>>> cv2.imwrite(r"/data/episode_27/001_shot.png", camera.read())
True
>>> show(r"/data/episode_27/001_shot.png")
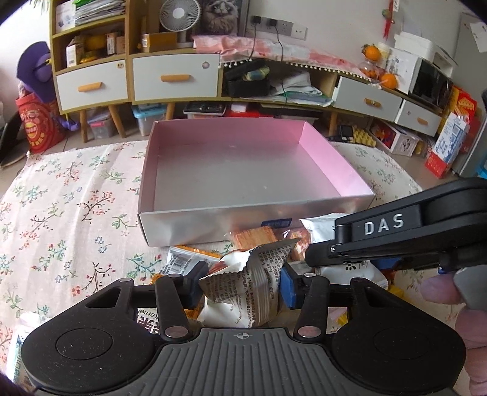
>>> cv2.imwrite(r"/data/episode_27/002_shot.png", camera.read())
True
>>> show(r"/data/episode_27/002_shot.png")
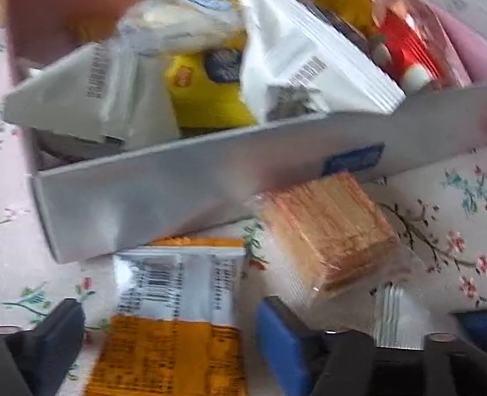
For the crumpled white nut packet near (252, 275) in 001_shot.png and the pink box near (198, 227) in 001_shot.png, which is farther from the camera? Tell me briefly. I'd go with the pink box.
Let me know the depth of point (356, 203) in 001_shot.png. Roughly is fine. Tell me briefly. 23 centimeters or so.
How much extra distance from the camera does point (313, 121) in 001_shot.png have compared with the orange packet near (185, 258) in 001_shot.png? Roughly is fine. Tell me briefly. Around 90 centimeters, I think.
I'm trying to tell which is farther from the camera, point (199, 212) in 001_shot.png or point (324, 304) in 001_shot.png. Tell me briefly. Point (199, 212) in 001_shot.png.
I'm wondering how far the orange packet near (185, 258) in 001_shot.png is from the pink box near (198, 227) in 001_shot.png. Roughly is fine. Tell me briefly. Approximately 3 centimeters.
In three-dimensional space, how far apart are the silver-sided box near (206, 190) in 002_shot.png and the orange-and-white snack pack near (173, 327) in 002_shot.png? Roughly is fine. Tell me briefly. Estimated: 5 centimeters.
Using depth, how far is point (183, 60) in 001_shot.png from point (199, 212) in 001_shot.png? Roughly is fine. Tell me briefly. Around 85 centimeters, point to point.
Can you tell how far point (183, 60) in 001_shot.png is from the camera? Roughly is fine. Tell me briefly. Its depth is about 75 centimeters.
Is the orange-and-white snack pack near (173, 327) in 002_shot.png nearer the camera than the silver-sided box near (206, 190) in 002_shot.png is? Yep.
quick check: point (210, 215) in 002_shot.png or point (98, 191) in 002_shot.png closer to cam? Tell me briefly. The closer one is point (98, 191) in 002_shot.png.
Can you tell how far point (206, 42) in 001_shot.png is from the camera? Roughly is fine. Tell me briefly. It's roughly 74 centimeters from the lens.
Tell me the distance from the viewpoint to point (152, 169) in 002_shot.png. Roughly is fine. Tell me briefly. Its depth is about 16 centimeters.
